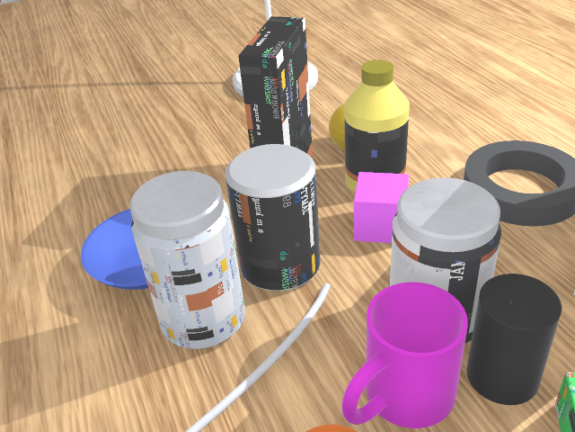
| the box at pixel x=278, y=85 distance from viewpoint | 55 cm. |
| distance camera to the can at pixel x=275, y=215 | 49 cm. |
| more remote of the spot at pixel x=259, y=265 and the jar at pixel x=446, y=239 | The spot at pixel x=259, y=265. |
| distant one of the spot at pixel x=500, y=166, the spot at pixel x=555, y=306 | The spot at pixel x=500, y=166. |
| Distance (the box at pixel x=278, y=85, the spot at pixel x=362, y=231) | 16 cm. |
